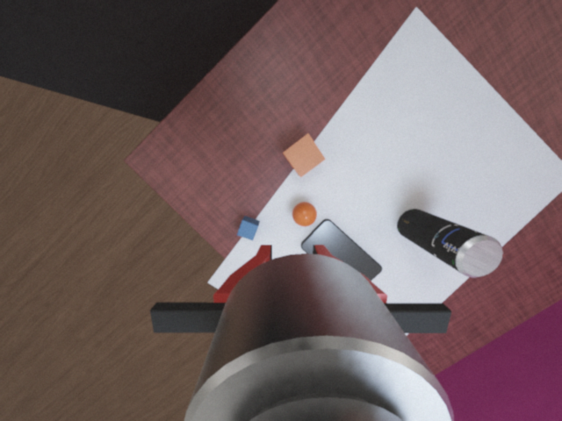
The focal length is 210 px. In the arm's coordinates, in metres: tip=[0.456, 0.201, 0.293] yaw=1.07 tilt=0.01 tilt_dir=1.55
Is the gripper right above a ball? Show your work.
Ball: at (304, 214)
Going straight down, the gripper lands at: (283, 198)
Offset right in the picture ≈ 0.030 m
Offset up in the picture ≈ -0.018 m
Picture right, in the arm's axes = (cos(yaw), sin(yaw)) = (cos(1.07), sin(1.07)) = (0.480, 0.877)
Picture up, in the arm's axes = (-sin(yaw), cos(yaw)) = (-0.877, 0.480)
Move = offset right × picture right + offset up × picture up = 0.030 × (0.480, 0.877) + (-0.018) × (-0.877, 0.480) = (0.030, 0.018) m
Goal = tip + move = (0.456, 0.201) + (0.030, 0.018) = (0.486, 0.219) m
Length of the move = √(0.030² + 0.018²) = 0.035 m
Lined up (within 0.02 m)? 0.035 ≥ 0.02, so no
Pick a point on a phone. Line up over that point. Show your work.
Phone: at (342, 248)
Going straight down, the gripper lands at: (283, 198)
Offset right in the picture ≈ 0.102 m
Offset up in the picture ≈ -0.089 m
Picture right, in the arm's axes = (cos(yaw), sin(yaw)) = (cos(1.07), sin(1.07)) = (0.480, 0.877)
Picture up, in the arm's axes = (-sin(yaw), cos(yaw)) = (-0.877, 0.480)
Move = offset right × picture right + offset up × picture up = 0.102 × (0.480, 0.877) + (-0.089) × (-0.877, 0.480) = (0.127, 0.047) m
Goal = tip + move = (0.456, 0.201) + (0.127, 0.047) = (0.583, 0.248) m
Length of the move = √(0.127² + 0.047²) = 0.135 m
Lined up before moving (within 0.02 m)? 0.135 ≥ 0.02, so no
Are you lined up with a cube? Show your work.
Cube: at (248, 228)
Going straight down, the gripper lands at: (283, 198)
Offset right in the picture ≈ -0.056 m
Offset up in the picture ≈ -0.044 m
Picture right, in the arm's axes = (cos(yaw), sin(yaw)) = (cos(1.07), sin(1.07)) = (0.480, 0.877)
Picture up, in the arm's axes = (-sin(yaw), cos(yaw)) = (-0.877, 0.480)
Move = offset right × picture right + offset up × picture up = -0.056 × (0.480, 0.877) + (-0.044) × (-0.877, 0.480) = (0.012, -0.070) m
Goal = tip + move = (0.456, 0.201) + (0.012, -0.070) = (0.468, 0.131) m
Length of the move = √(0.012² + (-0.070)²) = 0.071 m
Lined up (within 0.02 m)? 0.071 ≥ 0.02, so no
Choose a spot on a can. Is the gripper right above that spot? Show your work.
Can: at (451, 242)
Going straight down, the gripper lands at: (283, 198)
Offset right in the picture ≈ 0.199 m
Offset up in the picture ≈ -0.032 m
Picture right, in the arm's axes = (cos(yaw), sin(yaw)) = (cos(1.07), sin(1.07)) = (0.480, 0.877)
Picture up, in the arm's axes = (-sin(yaw), cos(yaw)) = (-0.877, 0.480)
Move = offset right × picture right + offset up × picture up = 0.199 × (0.480, 0.877) + (-0.032) × (-0.877, 0.480) = (0.124, 0.159) m
Goal = tip + move = (0.456, 0.201) + (0.124, 0.159) = (0.580, 0.360) m
Length of the move = √(0.124² + 0.159²) = 0.202 m
Lined up (within 0.02 m)? 0.202 ≥ 0.02, so no
